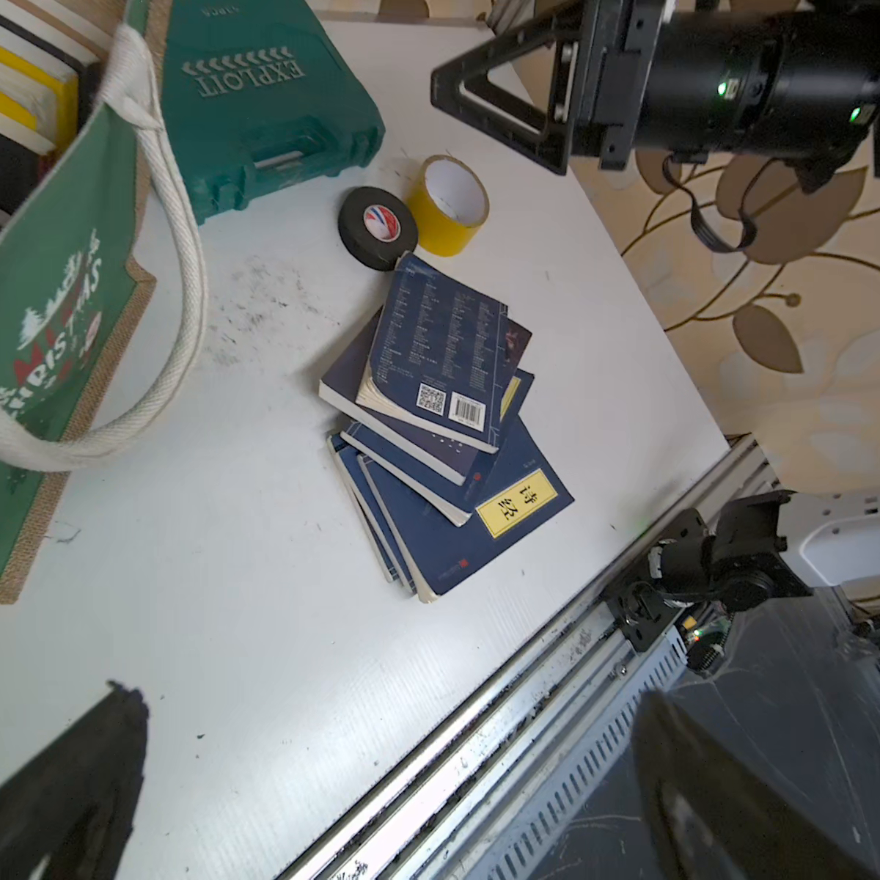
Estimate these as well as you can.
From the camera's view, the hand is located, with respect to the dark-covered book at (438,377), on the left.
Horizontal direction the dark book at (443,551) must be moved in the image to align with the gripper: left.
Vertical direction in the photo, the dark book at (443,551) to the dark-covered book at (438,377): up.
